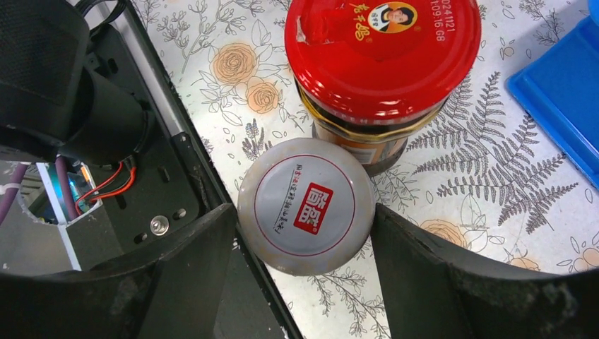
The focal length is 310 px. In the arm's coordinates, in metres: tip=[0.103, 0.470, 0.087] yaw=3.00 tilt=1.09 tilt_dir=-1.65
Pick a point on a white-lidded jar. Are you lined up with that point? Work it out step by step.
White-lidded jar: pixel (306, 194)
Where the gripper would land if it went straight down: (300, 210)
Gap right in the image ≈ 0.004 m
Gap up in the image ≈ 0.006 m
Image right, in the arm's axes = (cos(yaw), sin(yaw)) = (cos(3.00), sin(3.00)) = (-0.990, 0.141)
Image up, in the arm's axes = (-sin(yaw), cos(yaw)) = (-0.141, -0.990)
Move = gap right × image right + gap up × image up = 0.004 × (-0.990, 0.141) + 0.006 × (-0.141, -0.990) = (-0.005, -0.005) m
New position = tip + move = (0.103, 0.470) + (-0.005, -0.005) = (0.098, 0.465) m
Distance to move = √((-0.005)² + (-0.005)²) = 0.007 m
Lined up (within 0.02 m)? 0.007 < 0.02, so yes
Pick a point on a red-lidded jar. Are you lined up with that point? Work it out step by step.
Red-lidded jar: pixel (381, 54)
Where the gripper would land if it went straight down: (300, 210)
Gap right in the image ≈ 0.034 m
Gap up in the image ≈ 0.045 m
Image right, in the arm's axes = (cos(yaw), sin(yaw)) = (cos(3.00), sin(3.00)) = (-0.990, 0.141)
Image up, in the arm's axes = (-sin(yaw), cos(yaw)) = (-0.141, -0.990)
Move = gap right × image right + gap up × image up = 0.034 × (-0.990, 0.141) + 0.045 × (-0.141, -0.990) = (-0.040, -0.040) m
New position = tip + move = (0.103, 0.470) + (-0.040, -0.040) = (0.063, 0.430) m
Distance to move = √((-0.040)² + (-0.040)²) = 0.057 m
Lined up (within 0.02 m)? 0.057 ≥ 0.02, so no
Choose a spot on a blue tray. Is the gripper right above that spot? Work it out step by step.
Blue tray: pixel (554, 87)
Where the gripper would land if it went straight down: (300, 210)
Gap right in the image ≈ 0.174 m
Gap up in the image ≈ 0.090 m
Image right, in the arm's axes = (cos(yaw), sin(yaw)) = (cos(3.00), sin(3.00)) = (-0.990, 0.141)
Image up, in the arm's axes = (-sin(yaw), cos(yaw)) = (-0.141, -0.990)
Move = gap right × image right + gap up × image up = 0.174 × (-0.990, 0.141) + 0.090 × (-0.141, -0.990) = (-0.185, -0.065) m
New position = tip + move = (0.103, 0.470) + (-0.185, -0.065) = (-0.082, 0.405) m
Distance to move = √((-0.185)² + (-0.065)²) = 0.196 m
Lined up (within 0.02 m)? 0.196 ≥ 0.02, so no
